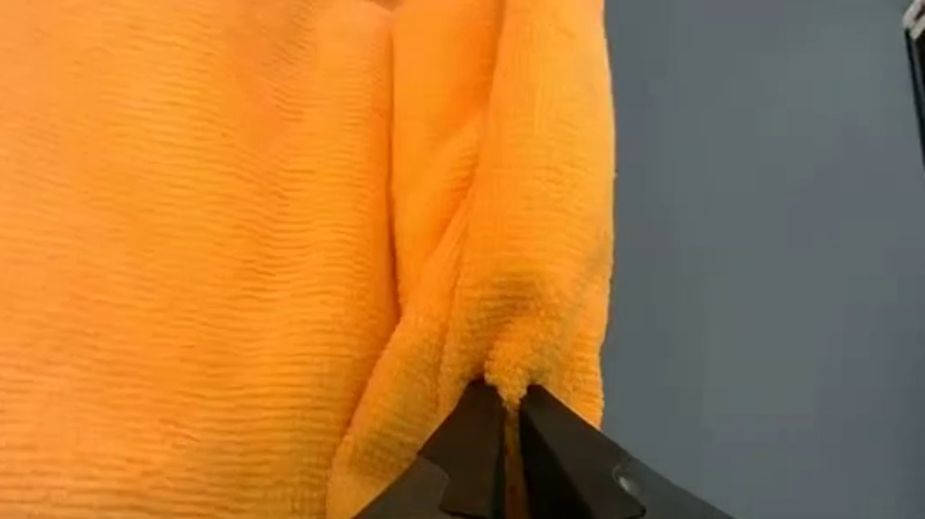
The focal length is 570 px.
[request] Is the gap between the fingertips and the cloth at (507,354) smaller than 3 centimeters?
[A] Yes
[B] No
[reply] A
